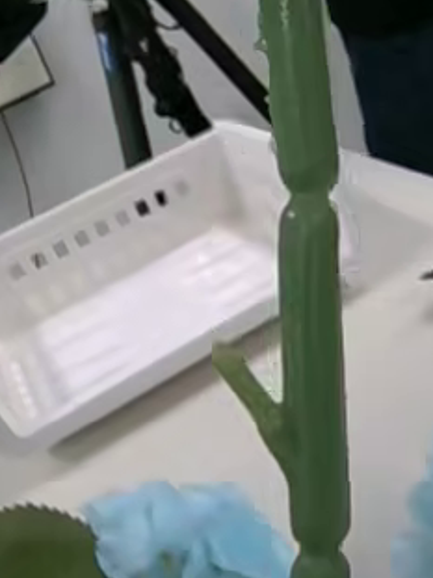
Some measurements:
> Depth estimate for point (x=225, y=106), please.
The depth is 2.261 m.
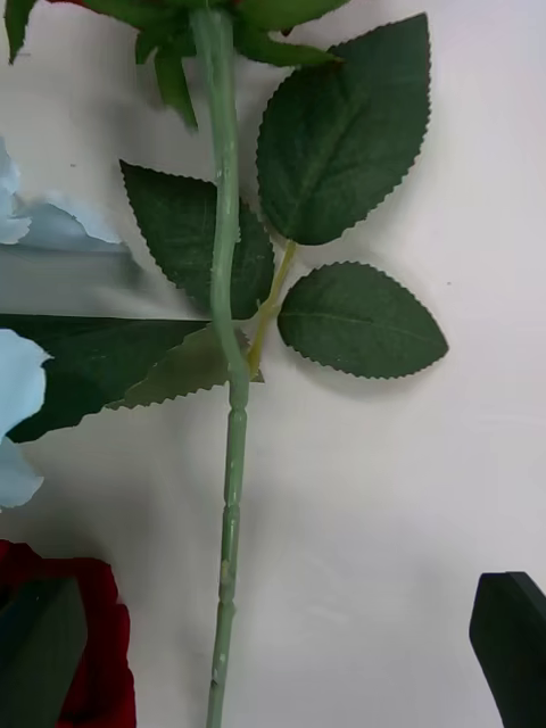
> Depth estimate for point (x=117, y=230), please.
The depth is 0.135 m.
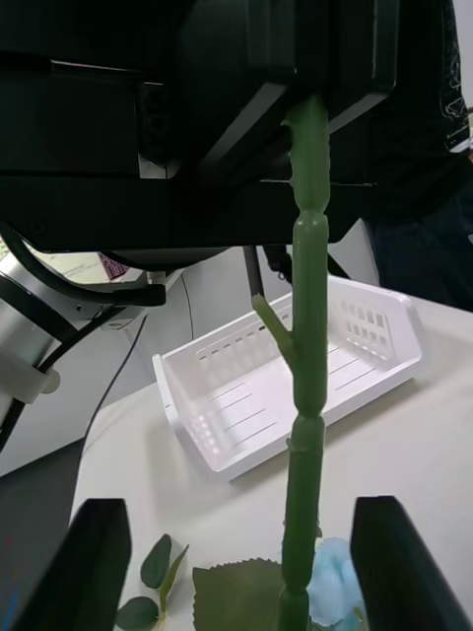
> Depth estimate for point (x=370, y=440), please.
The depth is 0.484 m.
